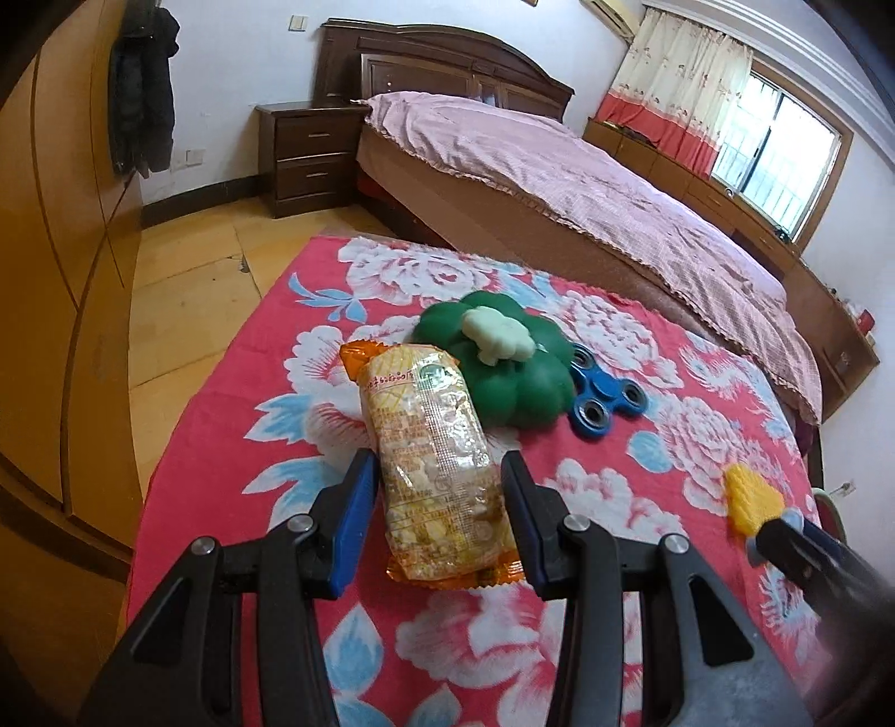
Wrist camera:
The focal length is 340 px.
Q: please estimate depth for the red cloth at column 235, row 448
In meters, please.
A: 0.135 m
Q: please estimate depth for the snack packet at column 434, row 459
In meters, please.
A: 0.112 m
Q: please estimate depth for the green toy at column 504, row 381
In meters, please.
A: 0.163 m
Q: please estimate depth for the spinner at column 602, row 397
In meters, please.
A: 0.199 m
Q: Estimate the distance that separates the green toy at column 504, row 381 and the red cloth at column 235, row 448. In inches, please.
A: 5.2 in
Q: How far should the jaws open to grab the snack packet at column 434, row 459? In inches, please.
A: 1.5 in
